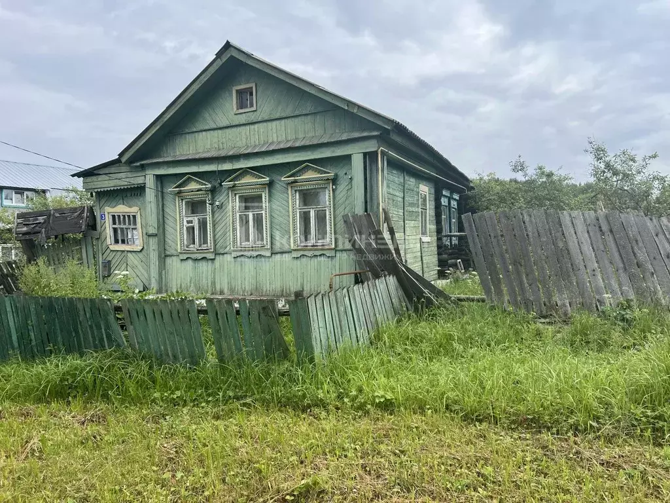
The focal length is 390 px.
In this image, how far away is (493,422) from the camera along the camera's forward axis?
3.06 meters

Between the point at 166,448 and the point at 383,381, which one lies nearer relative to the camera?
the point at 166,448

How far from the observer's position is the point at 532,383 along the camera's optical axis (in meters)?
3.34

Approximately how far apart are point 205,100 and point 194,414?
824 centimetres

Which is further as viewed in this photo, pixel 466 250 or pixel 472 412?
pixel 466 250

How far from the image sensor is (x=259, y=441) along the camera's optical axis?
117 inches

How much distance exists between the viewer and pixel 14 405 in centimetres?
394

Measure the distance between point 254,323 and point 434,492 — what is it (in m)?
2.24

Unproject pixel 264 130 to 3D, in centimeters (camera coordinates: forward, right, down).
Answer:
(897, -161, -278)

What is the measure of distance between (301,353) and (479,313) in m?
2.64

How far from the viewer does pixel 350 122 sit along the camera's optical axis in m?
7.96

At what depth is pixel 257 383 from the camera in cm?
375

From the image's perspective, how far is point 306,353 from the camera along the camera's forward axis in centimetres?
386

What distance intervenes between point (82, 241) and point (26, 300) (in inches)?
280

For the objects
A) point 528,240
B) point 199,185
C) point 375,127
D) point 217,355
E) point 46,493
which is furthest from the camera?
point 199,185

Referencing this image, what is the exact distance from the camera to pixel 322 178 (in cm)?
820

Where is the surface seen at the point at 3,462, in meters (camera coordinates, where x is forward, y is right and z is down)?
(2.90, -2.46, 1.57)

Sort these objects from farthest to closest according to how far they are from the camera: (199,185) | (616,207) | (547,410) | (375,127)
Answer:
(616,207) → (199,185) → (375,127) → (547,410)

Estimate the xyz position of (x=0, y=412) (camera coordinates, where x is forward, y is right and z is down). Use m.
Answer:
(3.86, -3.30, 1.59)

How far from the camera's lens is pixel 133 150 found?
32.9 feet

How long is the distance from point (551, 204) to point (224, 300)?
1343cm

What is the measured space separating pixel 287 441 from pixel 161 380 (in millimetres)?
1808
